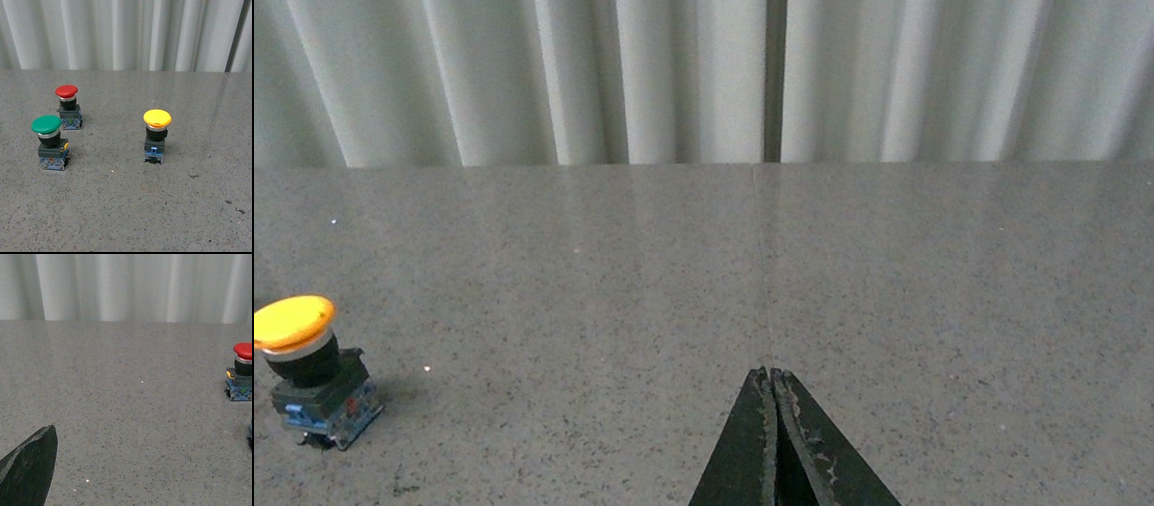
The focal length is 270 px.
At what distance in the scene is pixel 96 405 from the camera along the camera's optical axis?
375mm

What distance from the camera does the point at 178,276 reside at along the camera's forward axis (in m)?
0.611

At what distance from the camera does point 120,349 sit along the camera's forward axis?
0.535 meters

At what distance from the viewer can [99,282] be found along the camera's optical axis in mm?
635

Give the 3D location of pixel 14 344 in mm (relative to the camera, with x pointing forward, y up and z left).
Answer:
(562, 73, 228)

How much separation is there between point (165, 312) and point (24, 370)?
36.7 centimetres

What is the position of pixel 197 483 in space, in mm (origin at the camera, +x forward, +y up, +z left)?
(262, -100, -70)

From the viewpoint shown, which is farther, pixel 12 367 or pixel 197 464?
pixel 12 367

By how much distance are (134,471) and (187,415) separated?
114 mm

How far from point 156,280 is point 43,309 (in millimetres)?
281

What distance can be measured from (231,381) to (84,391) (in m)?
0.211

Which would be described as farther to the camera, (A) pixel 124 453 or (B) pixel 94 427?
(B) pixel 94 427

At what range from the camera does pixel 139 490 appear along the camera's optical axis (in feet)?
0.843

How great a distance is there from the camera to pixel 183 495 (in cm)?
25.1

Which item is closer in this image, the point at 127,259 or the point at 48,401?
the point at 48,401

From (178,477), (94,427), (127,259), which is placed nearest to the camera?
(178,477)

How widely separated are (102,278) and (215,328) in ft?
0.948

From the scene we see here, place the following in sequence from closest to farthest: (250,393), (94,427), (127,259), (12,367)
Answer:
(94,427) → (250,393) → (12,367) → (127,259)

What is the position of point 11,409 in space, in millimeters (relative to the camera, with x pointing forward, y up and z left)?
(372, -40, 153)

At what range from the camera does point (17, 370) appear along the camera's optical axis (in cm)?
46.4

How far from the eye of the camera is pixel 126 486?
262 mm

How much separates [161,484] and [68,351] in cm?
34.1

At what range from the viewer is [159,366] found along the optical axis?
0.470 meters
